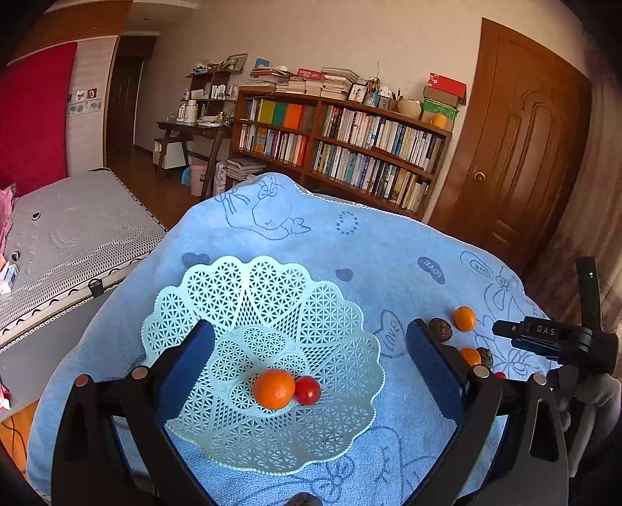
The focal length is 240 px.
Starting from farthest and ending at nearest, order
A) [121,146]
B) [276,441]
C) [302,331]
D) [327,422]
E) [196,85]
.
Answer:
[121,146]
[196,85]
[302,331]
[327,422]
[276,441]

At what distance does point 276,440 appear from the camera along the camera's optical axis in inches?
6.17

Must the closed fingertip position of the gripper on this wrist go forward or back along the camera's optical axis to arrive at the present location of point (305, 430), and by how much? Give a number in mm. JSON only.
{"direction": "forward", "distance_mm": 40}

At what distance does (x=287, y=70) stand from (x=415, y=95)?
3.084ft

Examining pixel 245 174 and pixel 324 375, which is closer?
pixel 324 375

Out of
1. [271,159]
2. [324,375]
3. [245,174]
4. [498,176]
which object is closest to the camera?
[324,375]

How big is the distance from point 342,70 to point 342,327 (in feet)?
4.975

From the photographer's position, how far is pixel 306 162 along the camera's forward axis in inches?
62.05

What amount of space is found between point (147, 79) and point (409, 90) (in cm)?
492.0

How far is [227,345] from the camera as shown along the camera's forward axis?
0.750 feet

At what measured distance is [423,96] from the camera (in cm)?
104.3

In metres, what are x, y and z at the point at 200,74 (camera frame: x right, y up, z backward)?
(-1.224, 2.032, -1.925)

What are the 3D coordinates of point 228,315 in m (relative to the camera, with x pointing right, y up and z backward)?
(-0.088, -0.066, -0.250)

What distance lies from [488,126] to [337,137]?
3.312ft

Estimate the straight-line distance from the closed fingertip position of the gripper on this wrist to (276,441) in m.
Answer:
0.127

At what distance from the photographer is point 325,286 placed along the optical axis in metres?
0.271

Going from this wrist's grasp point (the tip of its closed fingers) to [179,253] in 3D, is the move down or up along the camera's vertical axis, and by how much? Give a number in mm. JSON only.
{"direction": "up", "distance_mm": 37}

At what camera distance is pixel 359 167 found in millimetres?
1420

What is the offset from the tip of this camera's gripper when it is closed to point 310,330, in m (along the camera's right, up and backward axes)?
(0.003, -0.052, -0.136)

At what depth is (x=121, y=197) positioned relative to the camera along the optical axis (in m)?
1.179

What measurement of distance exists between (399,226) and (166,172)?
124.76 inches

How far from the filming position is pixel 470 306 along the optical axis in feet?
1.248

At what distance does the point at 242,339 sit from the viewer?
0.241 m

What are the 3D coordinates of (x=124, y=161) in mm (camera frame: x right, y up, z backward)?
(-3036, 1537, -2853)

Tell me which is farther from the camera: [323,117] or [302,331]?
[323,117]

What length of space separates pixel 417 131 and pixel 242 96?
4.693 ft

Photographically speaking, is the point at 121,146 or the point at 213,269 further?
the point at 121,146
